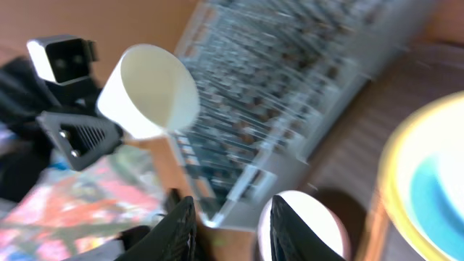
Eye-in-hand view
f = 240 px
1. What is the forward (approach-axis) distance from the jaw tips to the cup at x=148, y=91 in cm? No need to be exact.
around 11 cm
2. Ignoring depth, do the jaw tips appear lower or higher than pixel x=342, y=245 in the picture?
higher
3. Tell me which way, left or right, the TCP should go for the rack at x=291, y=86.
right
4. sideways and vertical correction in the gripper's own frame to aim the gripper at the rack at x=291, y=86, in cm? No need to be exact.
right 11 cm / down 4 cm
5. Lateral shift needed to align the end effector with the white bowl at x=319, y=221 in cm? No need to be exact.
right 11 cm
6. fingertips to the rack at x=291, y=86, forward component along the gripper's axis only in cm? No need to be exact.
around 35 cm
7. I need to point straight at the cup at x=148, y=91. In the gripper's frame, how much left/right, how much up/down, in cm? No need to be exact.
left 7 cm / up 2 cm
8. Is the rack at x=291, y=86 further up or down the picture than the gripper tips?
up
